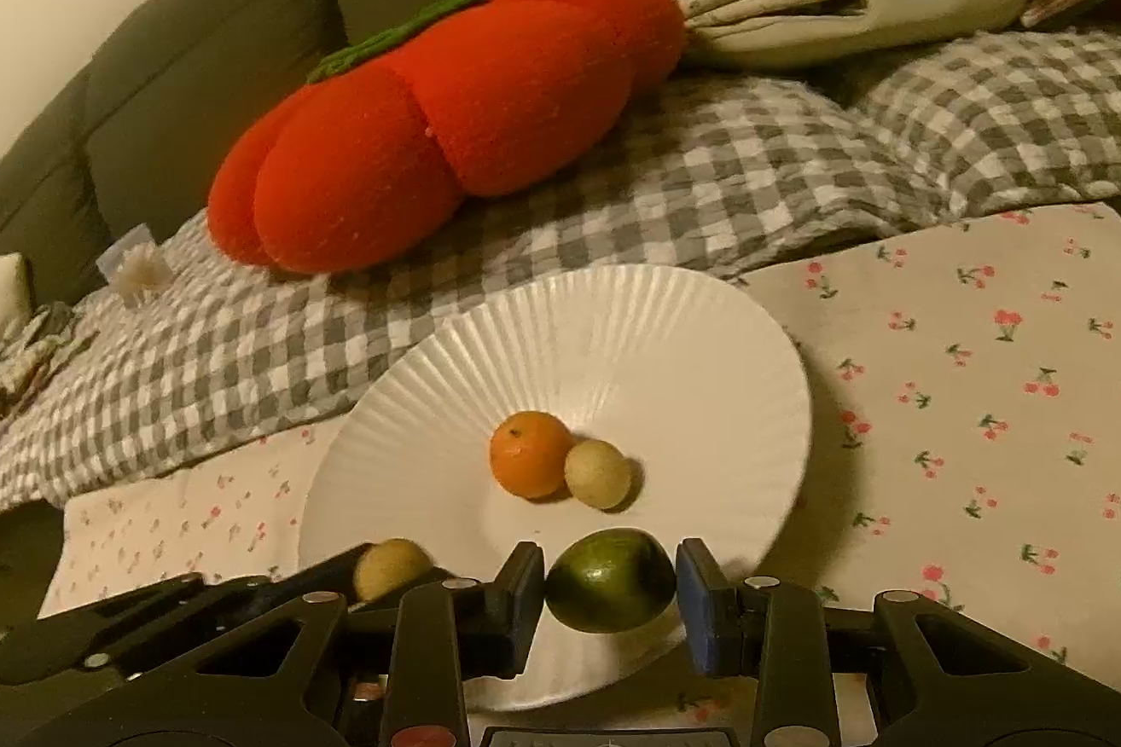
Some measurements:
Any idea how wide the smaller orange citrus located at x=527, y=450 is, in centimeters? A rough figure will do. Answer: It measures about 3 cm.
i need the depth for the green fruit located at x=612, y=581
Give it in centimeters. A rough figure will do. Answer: Roughly 13 cm from the viewpoint.
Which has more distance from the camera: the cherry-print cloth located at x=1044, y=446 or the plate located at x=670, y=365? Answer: It would be the plate.
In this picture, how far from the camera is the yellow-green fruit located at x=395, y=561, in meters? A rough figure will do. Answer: About 0.19 m.
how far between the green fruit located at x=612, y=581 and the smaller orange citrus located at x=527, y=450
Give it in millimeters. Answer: Roughly 126 mm.
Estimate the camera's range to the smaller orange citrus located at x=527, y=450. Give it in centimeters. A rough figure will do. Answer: Depth: 25 cm.
